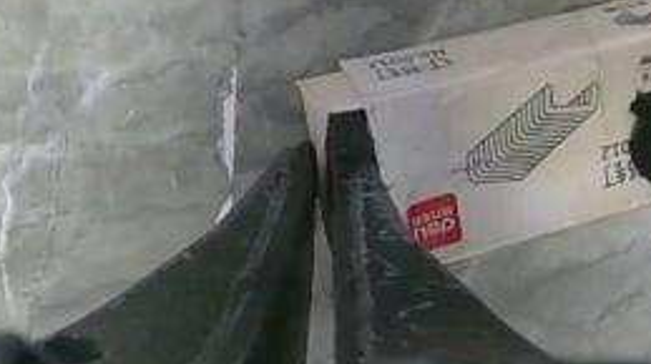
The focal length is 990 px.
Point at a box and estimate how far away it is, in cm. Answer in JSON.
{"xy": [503, 126], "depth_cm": 14.8}
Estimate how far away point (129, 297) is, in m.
0.090
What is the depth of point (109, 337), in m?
0.079
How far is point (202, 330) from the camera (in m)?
0.081
